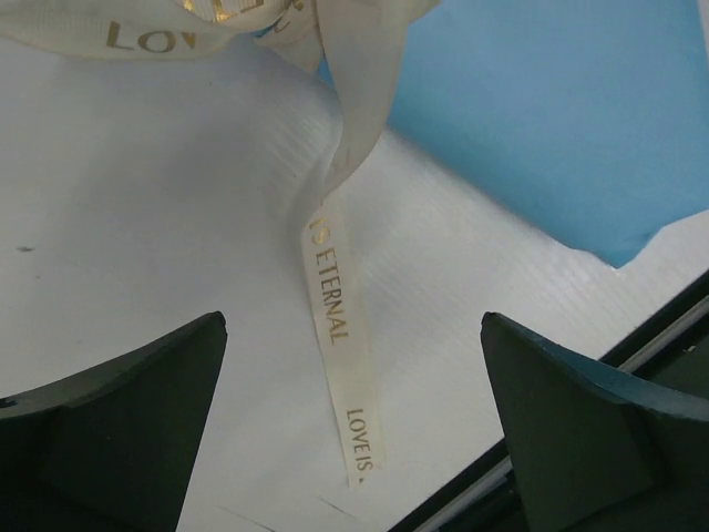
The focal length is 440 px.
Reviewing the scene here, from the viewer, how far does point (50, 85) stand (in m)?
0.171

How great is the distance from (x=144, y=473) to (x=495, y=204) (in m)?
0.179

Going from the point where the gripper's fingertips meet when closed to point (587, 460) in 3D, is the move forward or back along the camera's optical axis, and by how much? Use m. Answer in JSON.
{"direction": "back", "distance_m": 0.065}

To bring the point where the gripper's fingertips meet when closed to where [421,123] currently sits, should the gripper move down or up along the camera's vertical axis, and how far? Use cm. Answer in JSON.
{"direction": "up", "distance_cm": 6.9}

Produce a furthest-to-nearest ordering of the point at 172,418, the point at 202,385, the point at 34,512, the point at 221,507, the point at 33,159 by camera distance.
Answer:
the point at 221,507 > the point at 33,159 > the point at 202,385 > the point at 172,418 > the point at 34,512

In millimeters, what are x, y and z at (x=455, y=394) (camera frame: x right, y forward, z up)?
(58, 259, -63)

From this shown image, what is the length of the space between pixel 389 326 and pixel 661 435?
17.3 centimetres

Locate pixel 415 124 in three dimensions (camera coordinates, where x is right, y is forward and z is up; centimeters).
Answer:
(2.0, 14.4, 5.2)

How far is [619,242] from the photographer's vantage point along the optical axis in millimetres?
188

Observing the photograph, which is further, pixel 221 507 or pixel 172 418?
pixel 221 507

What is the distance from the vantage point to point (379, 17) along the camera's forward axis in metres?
0.113

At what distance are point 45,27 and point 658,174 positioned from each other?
0.657ft

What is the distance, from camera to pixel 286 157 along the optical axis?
0.194 meters

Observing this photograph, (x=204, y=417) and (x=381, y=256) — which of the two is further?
(x=381, y=256)

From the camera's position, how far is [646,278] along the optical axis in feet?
0.788

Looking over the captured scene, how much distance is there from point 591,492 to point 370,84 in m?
0.113

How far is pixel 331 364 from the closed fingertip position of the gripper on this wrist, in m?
0.095

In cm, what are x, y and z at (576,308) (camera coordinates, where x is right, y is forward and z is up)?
(12.1, 24.4, -1.3)

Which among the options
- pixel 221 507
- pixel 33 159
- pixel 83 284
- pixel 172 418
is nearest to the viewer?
pixel 172 418

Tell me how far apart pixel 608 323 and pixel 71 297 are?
27.7 cm

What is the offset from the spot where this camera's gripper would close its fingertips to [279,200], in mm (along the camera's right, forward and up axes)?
(-32, 51, 55)

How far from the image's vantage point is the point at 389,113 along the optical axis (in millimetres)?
141

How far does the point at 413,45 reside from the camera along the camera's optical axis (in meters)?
0.126

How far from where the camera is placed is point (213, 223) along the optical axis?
0.661ft

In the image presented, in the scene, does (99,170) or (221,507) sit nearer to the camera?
(99,170)

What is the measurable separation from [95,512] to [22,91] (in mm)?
166

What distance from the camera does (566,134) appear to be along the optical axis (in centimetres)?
15.1
